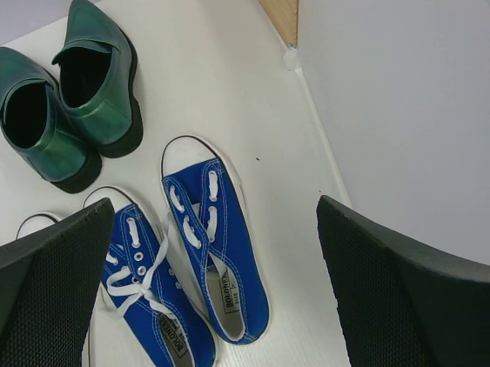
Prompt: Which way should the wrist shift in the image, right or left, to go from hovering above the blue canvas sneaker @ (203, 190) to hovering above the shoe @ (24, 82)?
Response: left

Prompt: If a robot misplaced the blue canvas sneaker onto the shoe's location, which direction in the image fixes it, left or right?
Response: right

